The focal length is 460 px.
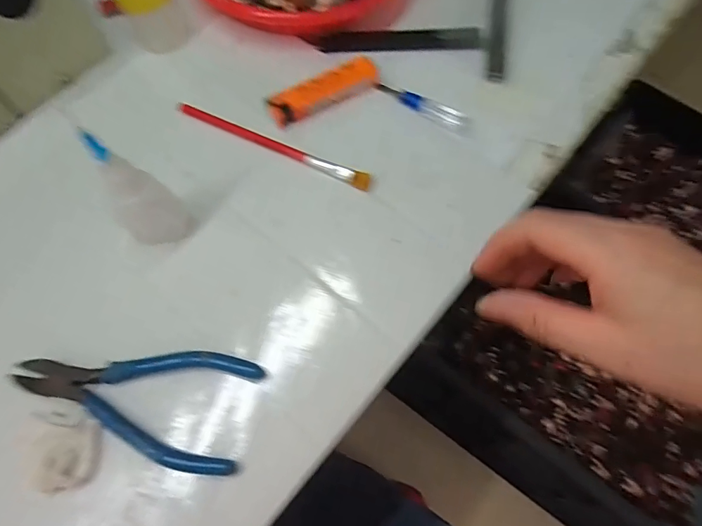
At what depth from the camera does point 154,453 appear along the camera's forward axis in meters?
0.226

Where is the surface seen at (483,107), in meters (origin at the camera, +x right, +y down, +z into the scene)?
(0.096, -0.112, 0.330)

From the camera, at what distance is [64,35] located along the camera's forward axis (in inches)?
12.44

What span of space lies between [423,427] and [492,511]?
19.1 centimetres

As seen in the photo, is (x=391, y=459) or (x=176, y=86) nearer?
(x=176, y=86)

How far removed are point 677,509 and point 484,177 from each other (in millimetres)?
695

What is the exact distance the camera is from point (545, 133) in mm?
320

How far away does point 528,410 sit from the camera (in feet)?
2.355

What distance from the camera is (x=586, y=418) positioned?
27.56 inches

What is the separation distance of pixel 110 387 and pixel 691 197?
102.5cm

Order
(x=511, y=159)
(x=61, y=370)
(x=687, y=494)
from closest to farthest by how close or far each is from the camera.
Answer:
(x=61, y=370) < (x=511, y=159) < (x=687, y=494)

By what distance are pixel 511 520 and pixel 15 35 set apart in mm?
979

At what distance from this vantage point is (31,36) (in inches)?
11.57

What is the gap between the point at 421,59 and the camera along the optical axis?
337 mm

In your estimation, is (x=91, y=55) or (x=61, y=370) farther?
(x=91, y=55)

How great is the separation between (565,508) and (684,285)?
75.9 centimetres

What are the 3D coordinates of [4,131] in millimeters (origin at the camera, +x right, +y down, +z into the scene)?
(-230, -88, 303)

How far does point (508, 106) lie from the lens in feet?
1.081

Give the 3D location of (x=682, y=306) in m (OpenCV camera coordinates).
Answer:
(0.130, 0.017, 0.178)

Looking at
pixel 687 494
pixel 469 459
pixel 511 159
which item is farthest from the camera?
pixel 469 459

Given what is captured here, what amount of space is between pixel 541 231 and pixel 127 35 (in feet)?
1.010

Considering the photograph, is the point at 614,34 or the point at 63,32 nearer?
the point at 63,32

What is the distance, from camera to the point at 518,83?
13.17 inches
